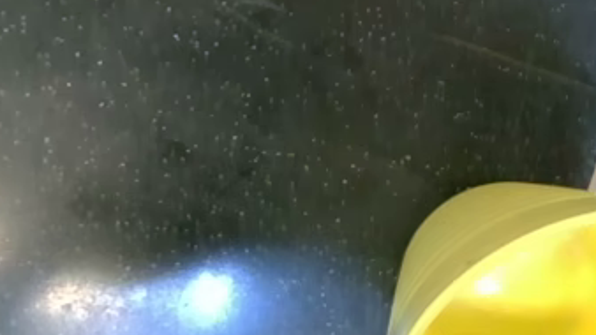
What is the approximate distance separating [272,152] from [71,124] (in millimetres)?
45

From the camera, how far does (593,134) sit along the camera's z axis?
160 millimetres

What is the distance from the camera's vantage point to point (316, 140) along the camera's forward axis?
5.74 inches

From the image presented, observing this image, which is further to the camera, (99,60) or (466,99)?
(466,99)

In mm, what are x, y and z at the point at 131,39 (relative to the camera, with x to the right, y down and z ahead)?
(-36, -28, 131)

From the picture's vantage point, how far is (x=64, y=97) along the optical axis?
131mm

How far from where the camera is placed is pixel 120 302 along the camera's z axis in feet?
0.463

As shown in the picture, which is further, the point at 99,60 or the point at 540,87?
the point at 540,87

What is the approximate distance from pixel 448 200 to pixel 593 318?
0.164ft

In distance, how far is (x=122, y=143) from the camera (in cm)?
13.5

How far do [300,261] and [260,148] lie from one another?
0.032 metres

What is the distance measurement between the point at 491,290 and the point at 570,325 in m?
0.023

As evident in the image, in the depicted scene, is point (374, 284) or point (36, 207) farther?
point (374, 284)

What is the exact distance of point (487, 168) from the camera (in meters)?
0.157

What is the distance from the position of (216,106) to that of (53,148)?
37 mm

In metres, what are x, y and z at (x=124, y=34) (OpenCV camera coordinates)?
(-0.037, -0.029, 0.131)

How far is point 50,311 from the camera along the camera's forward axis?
5.43 inches

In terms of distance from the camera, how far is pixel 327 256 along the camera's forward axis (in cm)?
15.1

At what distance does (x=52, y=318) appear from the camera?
13.8cm

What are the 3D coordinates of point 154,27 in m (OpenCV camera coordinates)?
(-0.031, -0.031, 0.132)

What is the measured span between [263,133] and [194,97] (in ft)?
0.059
